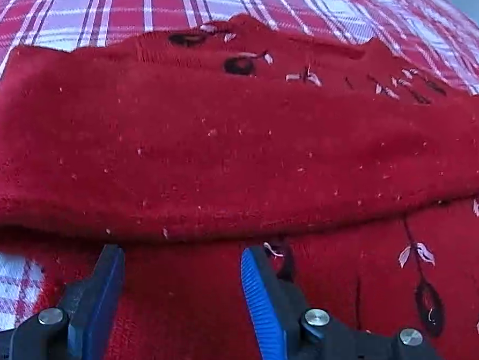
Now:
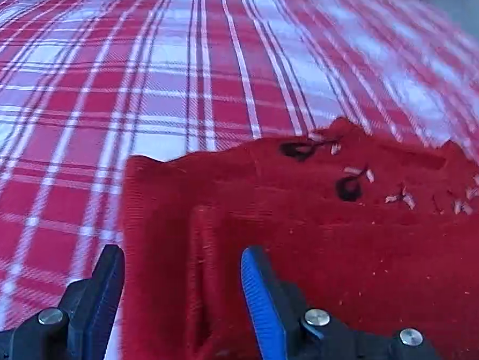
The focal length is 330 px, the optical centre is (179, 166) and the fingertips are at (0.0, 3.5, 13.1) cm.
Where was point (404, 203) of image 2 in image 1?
[309, 81]
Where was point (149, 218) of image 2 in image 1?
[20, 94]
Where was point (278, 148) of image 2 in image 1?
[166, 38]
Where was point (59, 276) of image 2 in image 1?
out of view
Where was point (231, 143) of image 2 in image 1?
[121, 39]
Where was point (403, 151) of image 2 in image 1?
[313, 42]
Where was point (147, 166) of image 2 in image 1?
[24, 50]
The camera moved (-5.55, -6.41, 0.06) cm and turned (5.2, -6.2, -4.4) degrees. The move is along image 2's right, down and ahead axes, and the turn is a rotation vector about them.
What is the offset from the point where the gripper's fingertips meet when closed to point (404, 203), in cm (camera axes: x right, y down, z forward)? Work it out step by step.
Same point in image 1: (309, 81)
Lens distortion: too large to triangulate
Depth by eye ≈ 21.8 cm
Right of the camera ≈ 18.0 cm
Down from the camera ≈ 3.0 cm
From the fingertips = (right, down, depth) - fingertips = (18.0, 3.0, 21.8) - (0.0, 3.5, 13.1) = (18.0, -0.5, 8.7) cm
Between the fingers? no
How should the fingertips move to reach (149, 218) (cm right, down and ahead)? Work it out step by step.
Same point in image 1: (20, 94)
Lens distortion: too large to triangulate
Depth by eye ≈ 19.2 cm
Right of the camera = (x - centre x) × depth / focal length = (149 - 179) × 19.2 / 330 = -1.7 cm
Down from the camera = (y - centre y) × depth / focal length = (218 - 166) × 19.2 / 330 = 3.0 cm
From the fingertips = (right, down, depth) - fingertips = (-1.7, 3.0, 19.2) - (0.0, 3.5, 13.1) = (-1.7, -0.5, 6.1) cm
Between the fingers? no
